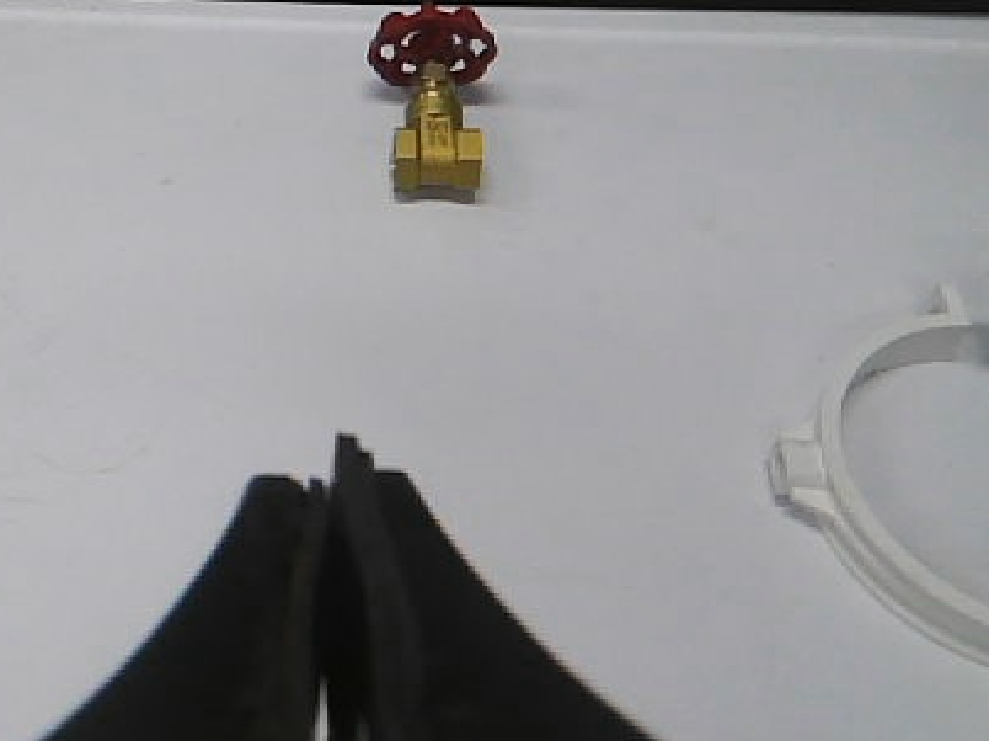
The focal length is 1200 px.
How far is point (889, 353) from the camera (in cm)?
41.6
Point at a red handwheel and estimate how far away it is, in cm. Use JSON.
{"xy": [456, 40], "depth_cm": 49.2}
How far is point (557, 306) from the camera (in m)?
0.440
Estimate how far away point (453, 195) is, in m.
0.475
